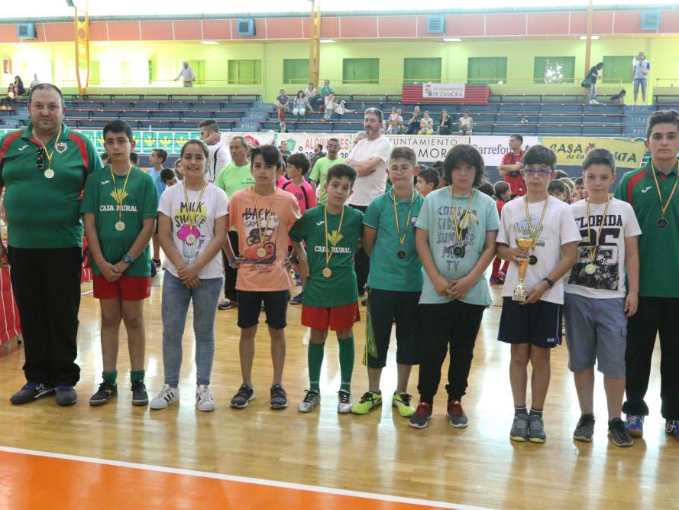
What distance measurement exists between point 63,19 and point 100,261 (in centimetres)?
2876

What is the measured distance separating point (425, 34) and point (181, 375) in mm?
23617

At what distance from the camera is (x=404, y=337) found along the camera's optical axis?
3.63 metres

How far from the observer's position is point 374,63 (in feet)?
90.1

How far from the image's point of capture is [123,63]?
29763 millimetres

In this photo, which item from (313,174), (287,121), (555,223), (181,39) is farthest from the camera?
(181,39)

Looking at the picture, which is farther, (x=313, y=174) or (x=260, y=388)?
(x=313, y=174)

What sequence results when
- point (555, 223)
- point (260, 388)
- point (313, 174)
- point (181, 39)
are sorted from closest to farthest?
point (555, 223) → point (260, 388) → point (313, 174) → point (181, 39)

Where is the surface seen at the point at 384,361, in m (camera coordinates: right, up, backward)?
(0.25, -0.60, -3.71)

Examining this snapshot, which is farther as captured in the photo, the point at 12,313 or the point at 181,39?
the point at 181,39

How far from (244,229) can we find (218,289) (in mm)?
369

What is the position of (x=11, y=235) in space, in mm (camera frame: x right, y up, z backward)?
(-1844, 111, -3725)

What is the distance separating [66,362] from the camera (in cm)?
386

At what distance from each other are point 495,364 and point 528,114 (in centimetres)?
1841

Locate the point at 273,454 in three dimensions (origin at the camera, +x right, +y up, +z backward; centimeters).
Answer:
(-32, -96, -317)

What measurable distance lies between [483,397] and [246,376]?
1.44m

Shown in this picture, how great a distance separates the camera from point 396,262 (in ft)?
11.6

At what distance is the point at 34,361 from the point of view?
3867mm

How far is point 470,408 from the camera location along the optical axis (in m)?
3.82

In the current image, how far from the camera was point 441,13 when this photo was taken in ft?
83.1

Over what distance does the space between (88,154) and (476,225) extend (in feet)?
7.33

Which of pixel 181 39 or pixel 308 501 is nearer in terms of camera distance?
pixel 308 501

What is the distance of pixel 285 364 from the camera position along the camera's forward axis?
4.61 m
